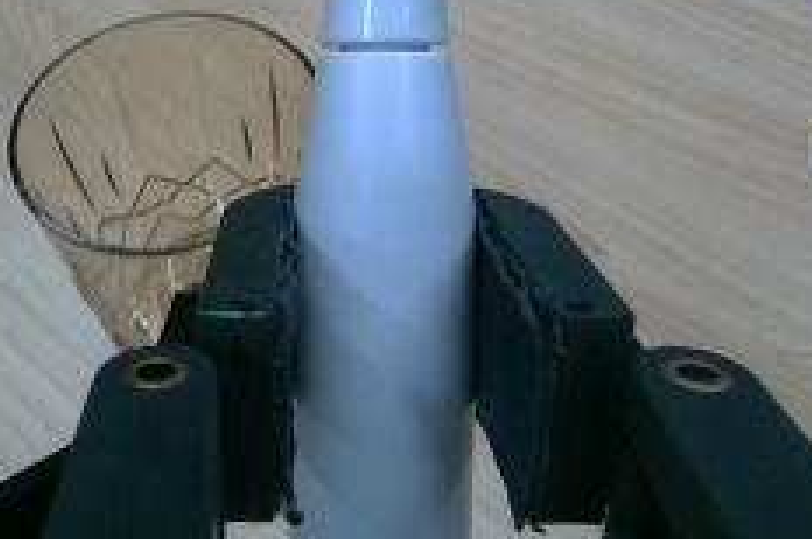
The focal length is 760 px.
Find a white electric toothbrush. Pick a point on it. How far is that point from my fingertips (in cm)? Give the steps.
Where the fingertips would meet: at (373, 261), depth ~ 11.2 cm
White electric toothbrush: at (383, 194), depth ~ 8.9 cm
Ahead = object depth - fingertip depth = 8.9 - 11.2 = -2.3 cm
Right of the fingertips ~ -0.1 cm
Down from the fingertips ~ -0.9 cm
Distance = sqrt(ahead**2 + right**2 + down**2) = sqrt((-2.3)**2 + (-0.1)**2 + (-0.9)**2) = 2.5 cm
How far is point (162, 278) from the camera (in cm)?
16.7
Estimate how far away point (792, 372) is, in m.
0.244
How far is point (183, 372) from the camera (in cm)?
7.1
